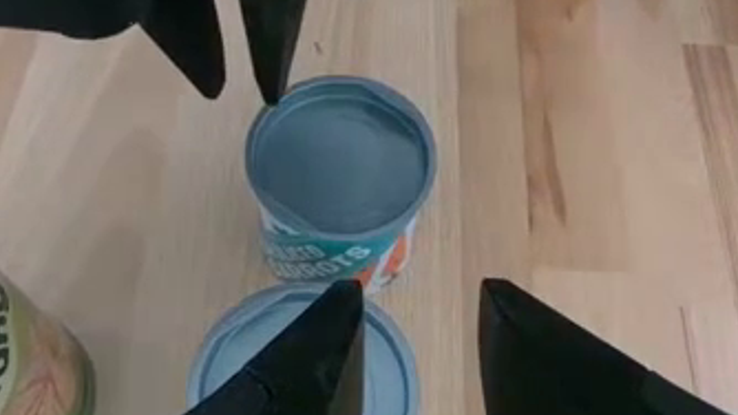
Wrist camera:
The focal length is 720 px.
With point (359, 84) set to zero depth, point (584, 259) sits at eighty-five millimetres.
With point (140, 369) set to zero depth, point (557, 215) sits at ninety millimetres.
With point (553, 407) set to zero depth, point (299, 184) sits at one hundred sixty-five millimetres.
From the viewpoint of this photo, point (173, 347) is two hundred sixty-four millimetres away.
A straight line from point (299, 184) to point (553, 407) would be one hundred seventy-three millimetres long.
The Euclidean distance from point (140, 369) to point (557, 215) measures two hundred four millimetres.
